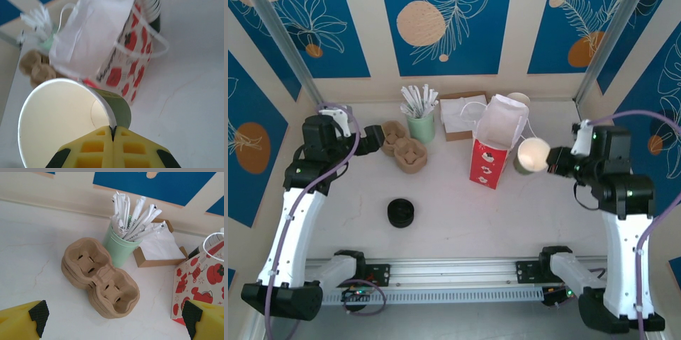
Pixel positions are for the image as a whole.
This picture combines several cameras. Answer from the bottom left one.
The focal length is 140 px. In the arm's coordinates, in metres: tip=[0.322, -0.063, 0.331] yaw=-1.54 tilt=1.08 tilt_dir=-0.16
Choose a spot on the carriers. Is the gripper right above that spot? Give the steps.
Carriers: pixel (101, 280)
Spot straight below the gripper: (74, 337)
Gap right in the image ≈ 0.037 m
Gap up in the image ≈ 0.111 m
Image right, in the arm's axes = (cos(yaw), sin(yaw)) = (cos(-1.54), sin(-1.54)) = (0.031, -1.000)
Image up, in the arm's axes = (-sin(yaw), cos(yaw)) = (1.000, 0.031)
Move = gap right × image right + gap up × image up = 0.037 × (0.031, -1.000) + 0.111 × (1.000, 0.031) = (0.112, -0.034) m
Target = tip + move = (0.322, -0.063) + (0.112, -0.034) = (0.434, -0.097) m
Length of the move = √(0.112² + (-0.034)²) = 0.117 m
Lined up (within 0.02 m)? 0.117 ≥ 0.02, so no
